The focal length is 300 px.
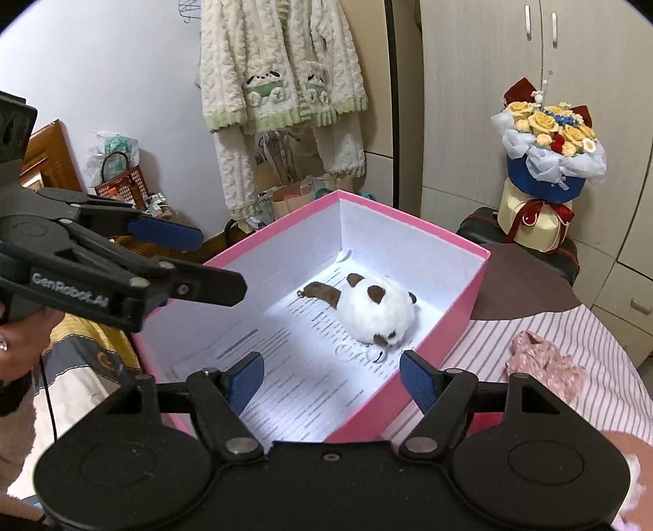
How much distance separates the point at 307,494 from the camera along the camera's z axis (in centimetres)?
4.4

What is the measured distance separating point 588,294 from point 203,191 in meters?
1.73

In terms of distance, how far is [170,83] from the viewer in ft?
3.28

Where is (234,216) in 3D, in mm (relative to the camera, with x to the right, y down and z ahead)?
(-338, -256, 1020)

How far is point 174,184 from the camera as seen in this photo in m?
1.29

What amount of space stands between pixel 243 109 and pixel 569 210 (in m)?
0.89

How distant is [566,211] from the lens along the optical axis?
0.52m

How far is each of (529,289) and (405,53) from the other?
3.139 ft

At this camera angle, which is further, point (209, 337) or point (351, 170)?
point (351, 170)

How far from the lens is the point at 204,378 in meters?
0.09

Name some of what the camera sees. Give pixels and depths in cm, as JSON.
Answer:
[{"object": "fleece garment", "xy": [282, 74], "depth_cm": 74.1}, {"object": "panda", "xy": [376, 311], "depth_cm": 28.4}, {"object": "pink floral cloth", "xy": [547, 368], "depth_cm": 21.6}]

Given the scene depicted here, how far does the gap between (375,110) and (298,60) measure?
0.36 meters

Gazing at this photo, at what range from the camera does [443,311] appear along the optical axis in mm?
345

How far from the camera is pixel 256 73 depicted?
71.1 cm

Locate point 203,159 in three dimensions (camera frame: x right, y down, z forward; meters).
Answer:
(-0.632, -0.648, 1.333)

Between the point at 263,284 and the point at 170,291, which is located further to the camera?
the point at 263,284

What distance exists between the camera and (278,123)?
0.82 meters

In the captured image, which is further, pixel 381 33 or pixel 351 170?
pixel 351 170
